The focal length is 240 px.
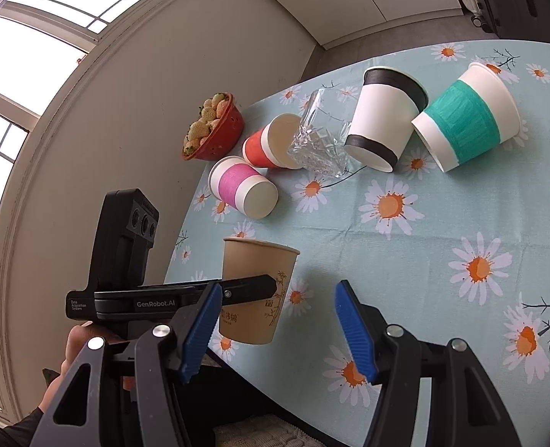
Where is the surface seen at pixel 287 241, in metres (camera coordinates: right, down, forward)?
(0.015, 0.021, 0.284)

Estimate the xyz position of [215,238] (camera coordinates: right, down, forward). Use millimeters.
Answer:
(-104, 27, 405)

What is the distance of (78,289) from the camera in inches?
21.54

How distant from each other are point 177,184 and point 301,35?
4.112 ft

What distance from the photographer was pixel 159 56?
0.65m

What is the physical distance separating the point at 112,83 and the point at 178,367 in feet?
2.94

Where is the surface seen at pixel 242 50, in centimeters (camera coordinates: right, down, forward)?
(-15.7, -83.1, 90.1)

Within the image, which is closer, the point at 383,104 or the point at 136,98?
the point at 383,104

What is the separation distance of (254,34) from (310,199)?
3.828 ft

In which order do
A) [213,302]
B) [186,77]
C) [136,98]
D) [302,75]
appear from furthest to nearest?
[302,75] > [186,77] > [136,98] > [213,302]

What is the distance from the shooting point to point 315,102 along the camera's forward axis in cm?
23.3

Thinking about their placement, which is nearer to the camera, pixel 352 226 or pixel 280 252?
pixel 280 252

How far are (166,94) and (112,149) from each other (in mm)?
288

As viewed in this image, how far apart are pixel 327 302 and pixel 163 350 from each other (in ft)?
0.58

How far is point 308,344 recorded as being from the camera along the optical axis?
0.687 feet

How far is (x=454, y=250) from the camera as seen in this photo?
0.15 meters

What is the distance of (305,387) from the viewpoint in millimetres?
189

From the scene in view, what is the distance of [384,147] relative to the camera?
0.18 metres

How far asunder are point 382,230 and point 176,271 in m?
0.43

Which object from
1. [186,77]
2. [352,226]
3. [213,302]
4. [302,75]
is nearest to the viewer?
[213,302]

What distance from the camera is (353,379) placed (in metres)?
0.16

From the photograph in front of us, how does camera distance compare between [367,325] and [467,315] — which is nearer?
[367,325]

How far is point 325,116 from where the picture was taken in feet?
0.74
